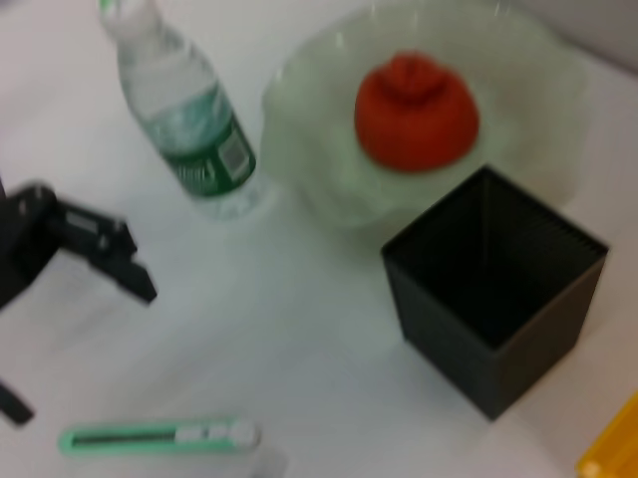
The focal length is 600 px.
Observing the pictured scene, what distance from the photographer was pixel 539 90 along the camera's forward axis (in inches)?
16.66

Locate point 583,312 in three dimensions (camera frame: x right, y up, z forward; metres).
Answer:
(0.130, -0.036, 0.307)

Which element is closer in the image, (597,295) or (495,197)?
(495,197)

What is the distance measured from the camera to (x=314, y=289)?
16.09 inches

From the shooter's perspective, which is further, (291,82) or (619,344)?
(291,82)

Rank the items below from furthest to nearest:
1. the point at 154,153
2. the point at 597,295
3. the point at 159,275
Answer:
the point at 154,153 > the point at 159,275 > the point at 597,295

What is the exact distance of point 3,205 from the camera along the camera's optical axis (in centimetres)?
31.5

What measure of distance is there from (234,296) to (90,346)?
10.5cm

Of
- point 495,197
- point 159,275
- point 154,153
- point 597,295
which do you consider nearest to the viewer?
point 495,197

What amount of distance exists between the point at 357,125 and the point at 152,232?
0.582 ft

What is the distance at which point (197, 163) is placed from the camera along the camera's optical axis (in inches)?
15.90

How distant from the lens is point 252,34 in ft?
1.934

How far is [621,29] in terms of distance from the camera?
17.80 inches

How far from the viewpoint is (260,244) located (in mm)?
439

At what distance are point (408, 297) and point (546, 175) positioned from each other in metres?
0.170

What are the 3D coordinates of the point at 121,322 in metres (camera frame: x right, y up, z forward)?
(-0.143, -0.058, 0.426)

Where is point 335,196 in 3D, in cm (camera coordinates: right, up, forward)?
(0.7, 3.1, 43.0)

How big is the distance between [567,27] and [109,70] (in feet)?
1.392

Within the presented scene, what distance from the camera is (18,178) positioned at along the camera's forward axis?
1.764 ft

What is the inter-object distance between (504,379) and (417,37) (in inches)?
11.42

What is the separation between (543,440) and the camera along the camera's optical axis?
32.8cm
